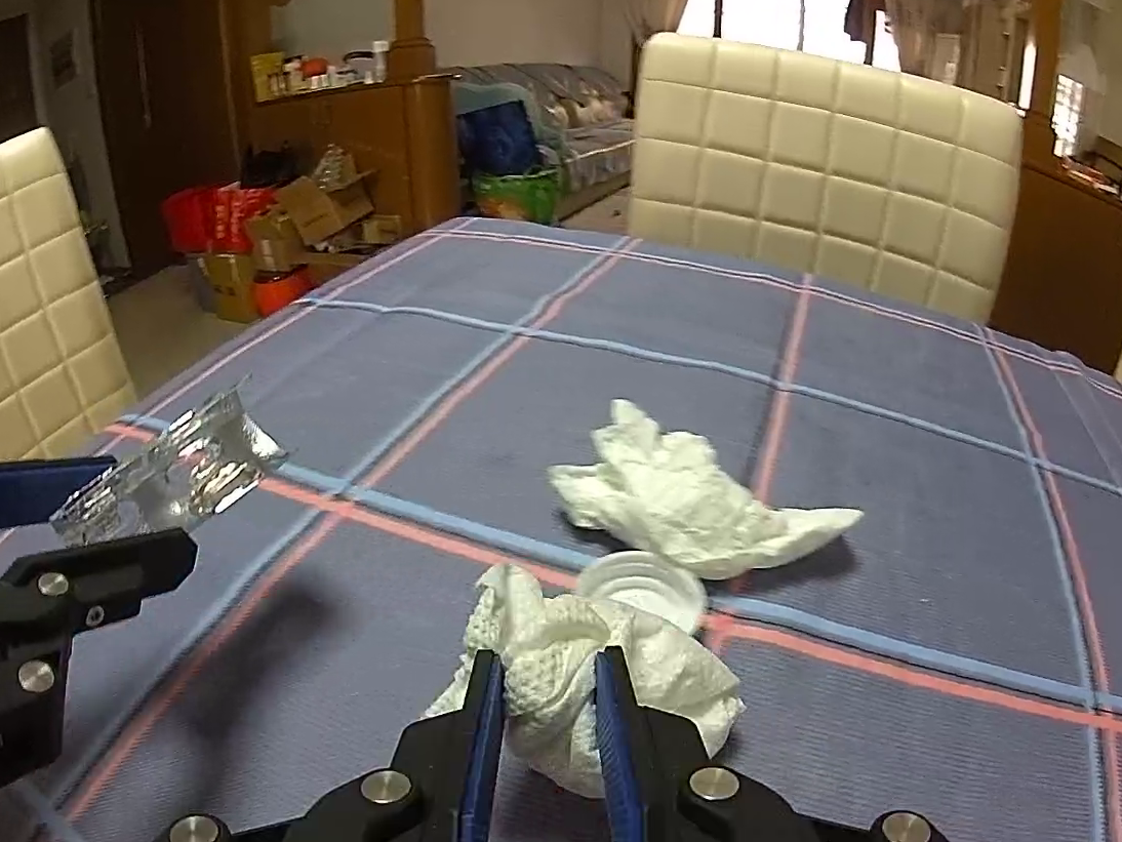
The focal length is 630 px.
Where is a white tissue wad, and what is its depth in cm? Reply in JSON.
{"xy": [658, 492], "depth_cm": 20.6}
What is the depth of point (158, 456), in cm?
14.8
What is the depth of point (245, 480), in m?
0.156
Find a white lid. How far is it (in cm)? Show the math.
Position in the image: (641, 580)
Edge pixels: (588, 565), (704, 605)
Size in the image = √((704 - 588)² + (605 - 565)²) = 123 px
Physical size ≈ 3.9 cm
Distance from the camera = focal length × physical size / size in the image = 630 × 3.9 / 123 = 20.0 cm
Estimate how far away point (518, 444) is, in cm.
27.2
